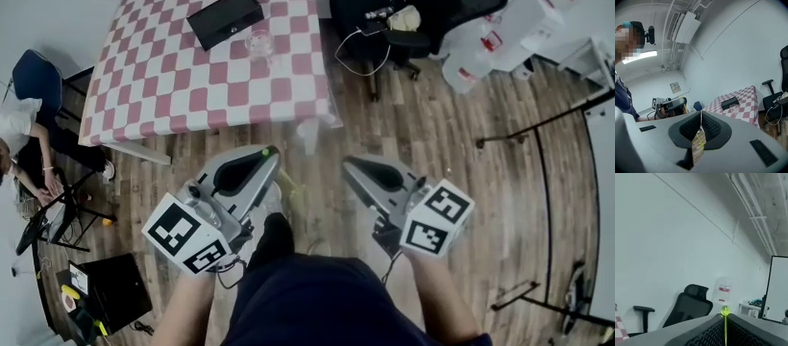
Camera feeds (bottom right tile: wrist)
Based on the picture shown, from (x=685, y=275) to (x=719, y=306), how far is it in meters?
0.825

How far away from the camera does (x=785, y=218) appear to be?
3.003m

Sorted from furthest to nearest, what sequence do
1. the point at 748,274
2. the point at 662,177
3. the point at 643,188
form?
the point at 748,274 → the point at 662,177 → the point at 643,188

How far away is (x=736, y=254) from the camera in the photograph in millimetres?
2548

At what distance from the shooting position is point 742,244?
270.3 cm

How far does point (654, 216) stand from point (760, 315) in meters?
1.765

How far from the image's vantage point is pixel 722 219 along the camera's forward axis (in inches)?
81.81

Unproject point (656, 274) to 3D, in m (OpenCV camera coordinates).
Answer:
(-0.512, 0.175, 1.289)

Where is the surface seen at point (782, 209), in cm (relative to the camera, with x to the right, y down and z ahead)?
(235.7, -153.4, 269.2)

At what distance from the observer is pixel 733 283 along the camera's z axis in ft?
8.300

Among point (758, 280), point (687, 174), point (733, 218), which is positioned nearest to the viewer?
point (687, 174)

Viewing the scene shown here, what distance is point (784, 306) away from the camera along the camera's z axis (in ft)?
3.778

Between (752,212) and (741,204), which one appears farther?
(741,204)

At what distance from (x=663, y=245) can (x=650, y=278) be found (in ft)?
1.281

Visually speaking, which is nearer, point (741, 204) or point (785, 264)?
point (785, 264)

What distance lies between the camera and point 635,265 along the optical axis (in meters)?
1.119

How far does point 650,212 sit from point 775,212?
351.6cm

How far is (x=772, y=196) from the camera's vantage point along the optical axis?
2.427m

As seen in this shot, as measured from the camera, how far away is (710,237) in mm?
1883

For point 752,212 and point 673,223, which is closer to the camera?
point 673,223

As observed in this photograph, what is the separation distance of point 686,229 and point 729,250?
3.732 feet

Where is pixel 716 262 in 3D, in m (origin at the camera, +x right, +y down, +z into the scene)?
(0.262, 0.049, 2.043)

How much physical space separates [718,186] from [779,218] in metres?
2.596
